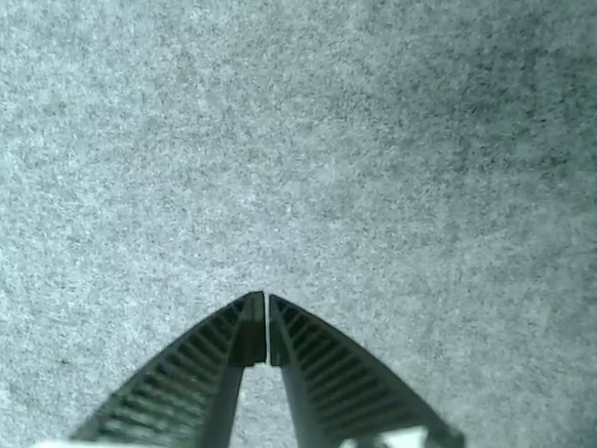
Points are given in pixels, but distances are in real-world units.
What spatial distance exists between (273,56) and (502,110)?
0.380 ft

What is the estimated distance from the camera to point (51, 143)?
270 mm

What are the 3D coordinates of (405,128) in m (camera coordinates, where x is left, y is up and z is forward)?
(-0.054, 0.048, 0.234)

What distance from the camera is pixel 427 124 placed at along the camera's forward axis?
0.232 metres

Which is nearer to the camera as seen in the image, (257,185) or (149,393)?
(149,393)

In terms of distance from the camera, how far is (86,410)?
295mm

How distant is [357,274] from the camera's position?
0.820 ft

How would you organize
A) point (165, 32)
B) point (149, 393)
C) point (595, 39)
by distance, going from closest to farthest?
point (149, 393) < point (595, 39) < point (165, 32)

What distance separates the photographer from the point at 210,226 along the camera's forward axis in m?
0.261

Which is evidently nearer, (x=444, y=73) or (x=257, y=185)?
(x=444, y=73)

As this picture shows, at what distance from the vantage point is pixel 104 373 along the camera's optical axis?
289 millimetres

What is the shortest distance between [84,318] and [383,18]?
0.793ft

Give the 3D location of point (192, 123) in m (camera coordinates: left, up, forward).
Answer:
(0.058, 0.055, 0.253)

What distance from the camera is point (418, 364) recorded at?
25.2 cm

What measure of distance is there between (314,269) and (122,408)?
171mm

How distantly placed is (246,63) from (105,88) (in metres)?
0.083

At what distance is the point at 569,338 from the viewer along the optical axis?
0.235m

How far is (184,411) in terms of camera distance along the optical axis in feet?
0.286

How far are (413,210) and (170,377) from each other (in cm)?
17.1

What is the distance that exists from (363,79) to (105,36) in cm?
14.3

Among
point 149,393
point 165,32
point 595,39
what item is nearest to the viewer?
point 149,393

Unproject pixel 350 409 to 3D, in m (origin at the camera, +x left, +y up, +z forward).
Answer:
(-0.010, -0.035, 0.087)
